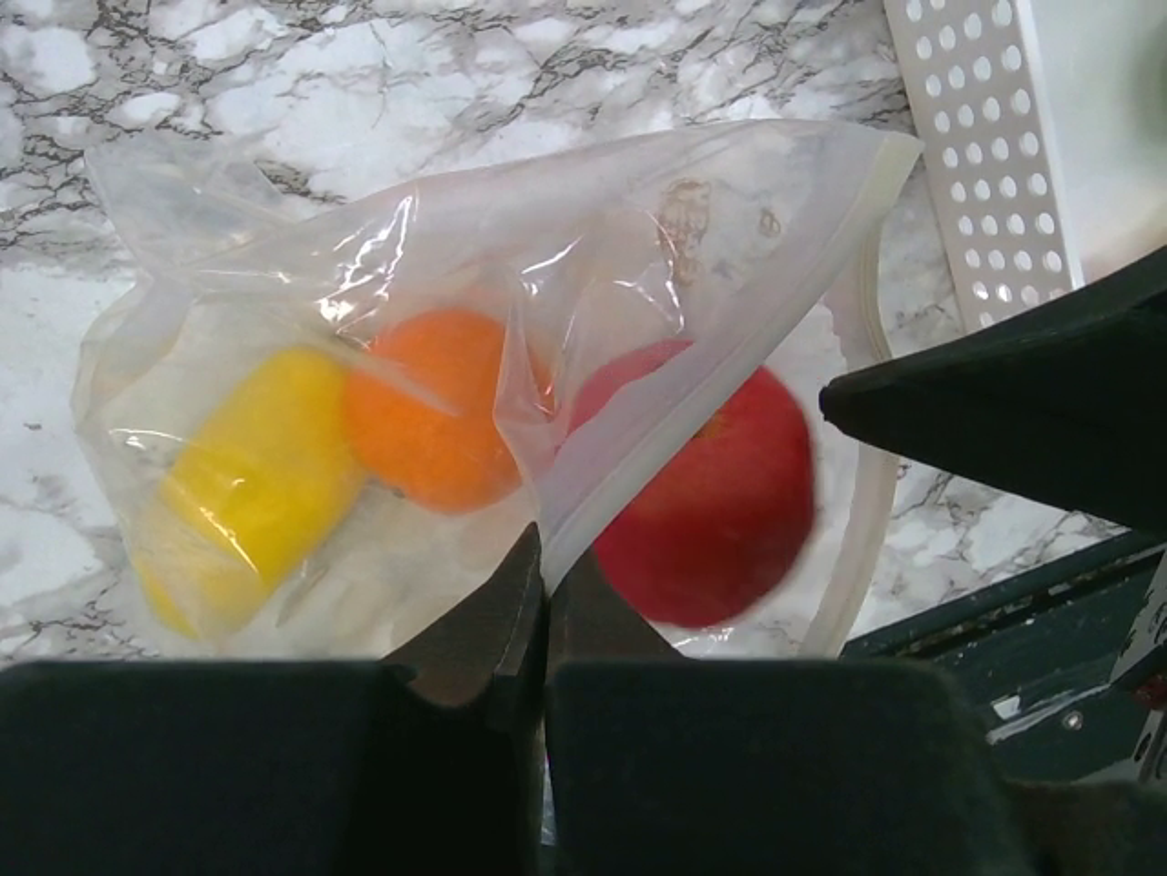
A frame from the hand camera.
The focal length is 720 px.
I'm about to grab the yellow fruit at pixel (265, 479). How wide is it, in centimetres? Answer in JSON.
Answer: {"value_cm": 6.0}
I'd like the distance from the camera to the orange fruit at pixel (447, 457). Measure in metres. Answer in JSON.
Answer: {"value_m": 0.242}
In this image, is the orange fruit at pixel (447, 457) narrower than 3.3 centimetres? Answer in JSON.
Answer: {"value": false}
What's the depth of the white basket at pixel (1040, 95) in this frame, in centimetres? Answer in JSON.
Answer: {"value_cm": 23.7}
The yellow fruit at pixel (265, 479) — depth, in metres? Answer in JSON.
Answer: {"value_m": 0.259}
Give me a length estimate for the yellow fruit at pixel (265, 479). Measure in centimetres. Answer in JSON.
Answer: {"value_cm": 10.6}
